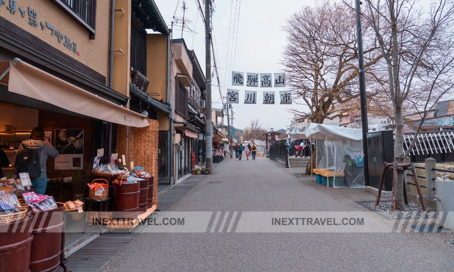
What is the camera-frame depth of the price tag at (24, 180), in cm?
388.6
